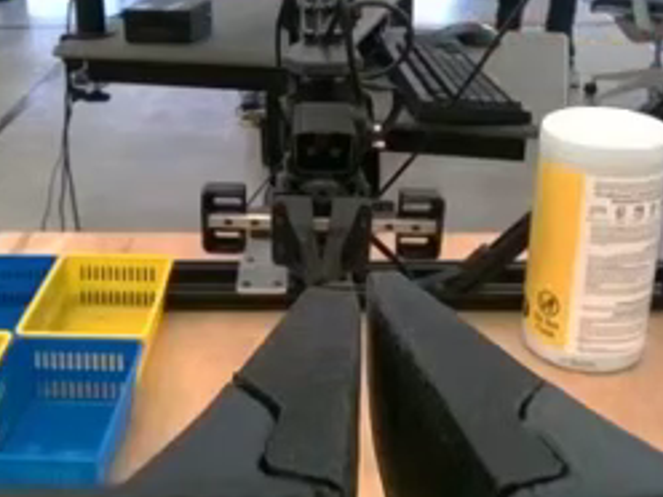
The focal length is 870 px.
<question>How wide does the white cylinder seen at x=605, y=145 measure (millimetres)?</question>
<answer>101</answer>
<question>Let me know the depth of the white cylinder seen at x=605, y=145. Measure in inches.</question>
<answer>27.1</answer>
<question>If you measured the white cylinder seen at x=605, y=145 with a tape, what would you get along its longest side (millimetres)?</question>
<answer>226</answer>
